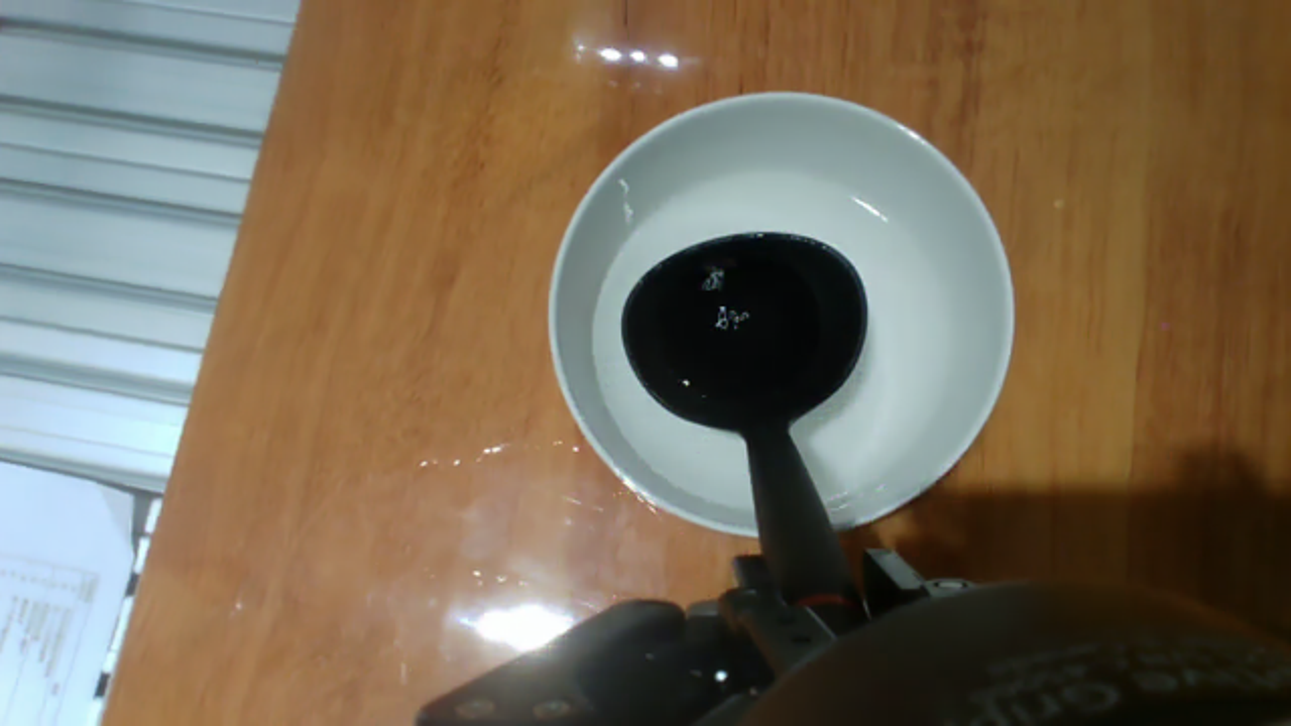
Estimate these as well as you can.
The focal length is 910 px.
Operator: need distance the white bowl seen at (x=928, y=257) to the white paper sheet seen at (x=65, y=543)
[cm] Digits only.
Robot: 41.7
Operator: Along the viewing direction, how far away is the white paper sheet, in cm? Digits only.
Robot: 42.7
